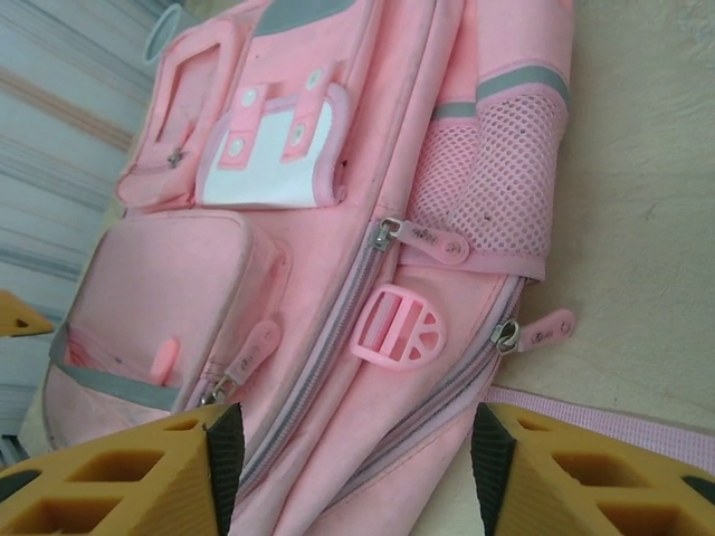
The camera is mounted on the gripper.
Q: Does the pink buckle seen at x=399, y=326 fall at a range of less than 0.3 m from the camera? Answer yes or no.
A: yes
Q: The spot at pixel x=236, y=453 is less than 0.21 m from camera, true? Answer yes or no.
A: yes
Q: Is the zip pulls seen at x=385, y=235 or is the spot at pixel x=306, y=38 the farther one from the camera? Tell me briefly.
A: the spot at pixel x=306, y=38
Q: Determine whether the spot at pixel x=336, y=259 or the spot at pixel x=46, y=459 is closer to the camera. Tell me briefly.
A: It looks like the spot at pixel x=46, y=459 is nearer.
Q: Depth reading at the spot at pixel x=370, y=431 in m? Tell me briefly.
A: I'd say 0.167 m.
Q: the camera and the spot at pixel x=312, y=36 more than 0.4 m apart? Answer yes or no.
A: no
